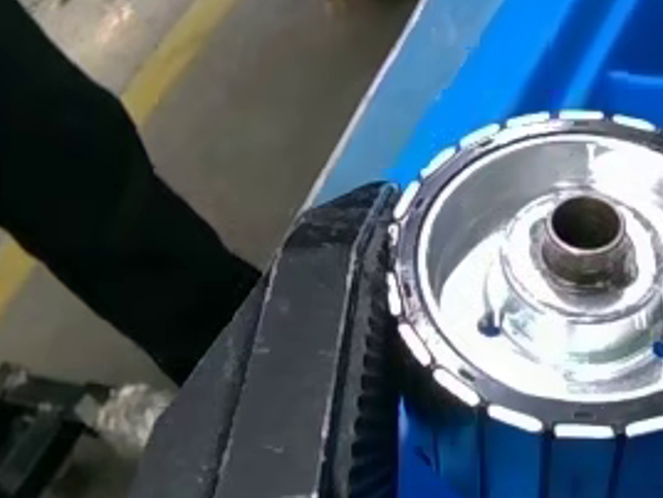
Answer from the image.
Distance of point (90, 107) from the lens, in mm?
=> 844 millimetres from the camera.
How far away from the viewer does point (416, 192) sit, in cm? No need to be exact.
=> I'd say 9 centimetres.
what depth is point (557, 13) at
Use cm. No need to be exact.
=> Depth: 16 centimetres.
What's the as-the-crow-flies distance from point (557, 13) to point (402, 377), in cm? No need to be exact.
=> ~10 centimetres
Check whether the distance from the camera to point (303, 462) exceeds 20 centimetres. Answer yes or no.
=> No
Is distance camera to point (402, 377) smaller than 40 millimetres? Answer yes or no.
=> No
